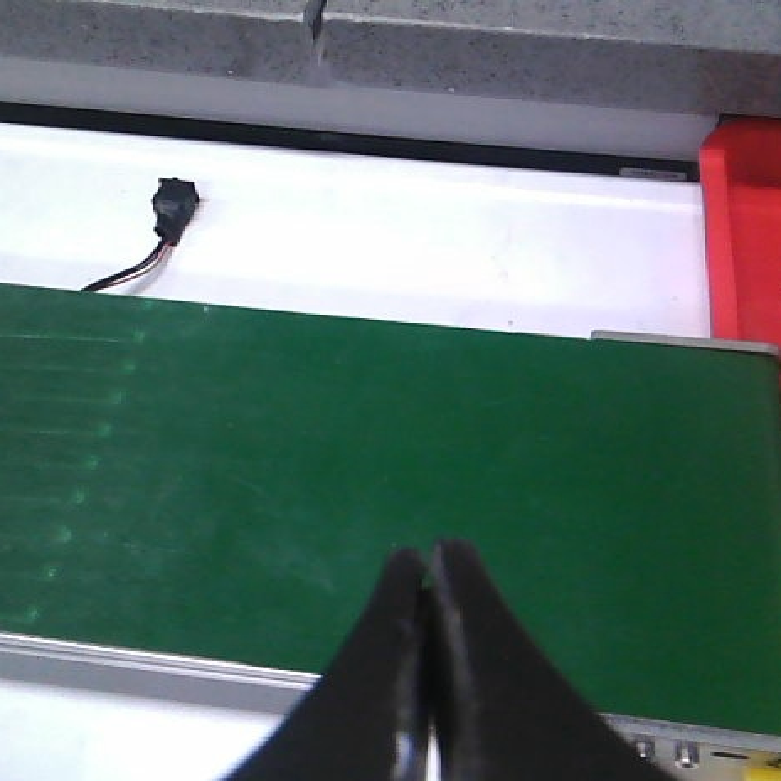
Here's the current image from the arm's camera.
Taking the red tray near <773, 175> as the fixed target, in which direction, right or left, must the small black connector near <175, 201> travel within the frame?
Right.
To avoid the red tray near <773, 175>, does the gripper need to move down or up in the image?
Down.
